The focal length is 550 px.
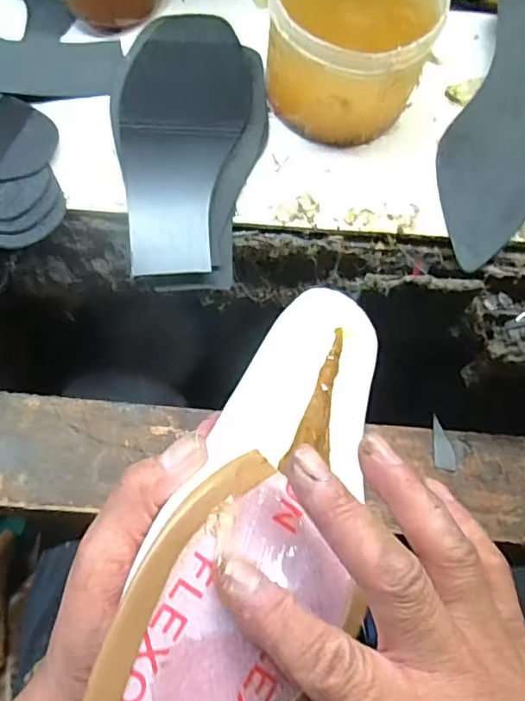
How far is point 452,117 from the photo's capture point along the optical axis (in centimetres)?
39.1

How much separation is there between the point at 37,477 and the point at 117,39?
326mm

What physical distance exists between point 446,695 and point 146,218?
28.2cm

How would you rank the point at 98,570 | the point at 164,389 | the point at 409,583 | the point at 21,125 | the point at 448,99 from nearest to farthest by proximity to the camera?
the point at 409,583 < the point at 98,570 < the point at 21,125 < the point at 448,99 < the point at 164,389

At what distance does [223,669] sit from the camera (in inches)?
8.15

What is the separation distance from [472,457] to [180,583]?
1.078ft

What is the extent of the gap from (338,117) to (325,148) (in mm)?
34

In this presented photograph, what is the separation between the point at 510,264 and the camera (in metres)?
0.38

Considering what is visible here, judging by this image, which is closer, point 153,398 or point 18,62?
point 18,62

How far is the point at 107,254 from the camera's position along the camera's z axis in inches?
14.75

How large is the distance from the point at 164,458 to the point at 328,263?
0.19 meters

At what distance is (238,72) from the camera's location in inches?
14.92

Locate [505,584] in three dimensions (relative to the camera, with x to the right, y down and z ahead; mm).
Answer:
(96, 93, 226)

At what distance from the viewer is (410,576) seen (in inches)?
7.63

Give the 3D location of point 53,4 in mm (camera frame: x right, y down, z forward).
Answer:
(-155, -256, 402)

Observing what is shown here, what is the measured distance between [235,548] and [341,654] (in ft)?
0.17

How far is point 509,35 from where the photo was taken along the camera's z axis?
391 mm

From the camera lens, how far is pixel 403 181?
375mm

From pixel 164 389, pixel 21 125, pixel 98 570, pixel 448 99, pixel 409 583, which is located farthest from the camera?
pixel 164 389

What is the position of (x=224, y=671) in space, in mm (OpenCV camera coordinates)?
(-14, 119, 207)

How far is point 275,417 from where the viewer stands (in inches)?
11.13

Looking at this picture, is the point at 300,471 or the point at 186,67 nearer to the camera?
the point at 300,471

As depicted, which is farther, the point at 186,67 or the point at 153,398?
the point at 153,398
